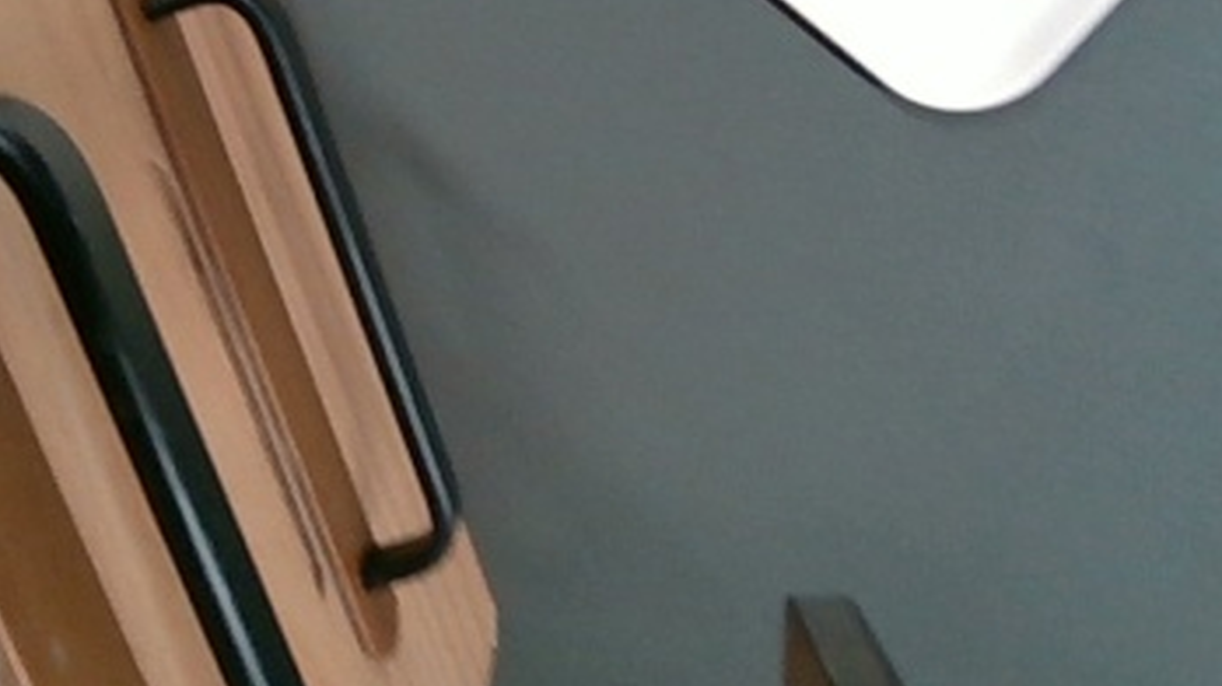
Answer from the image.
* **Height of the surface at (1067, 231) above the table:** 0.0 cm
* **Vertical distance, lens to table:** 45.0 cm
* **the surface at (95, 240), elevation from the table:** 27.3 cm
